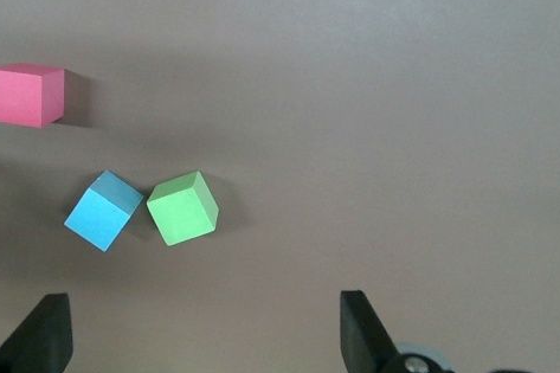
From the camera's view, the hand is located, with respect to the green cube located at (182, 206), on the right.
To be in the horizontal centre of the wrist-camera image, the light blue cube located at (109, 203) would need to be nudged to the right.
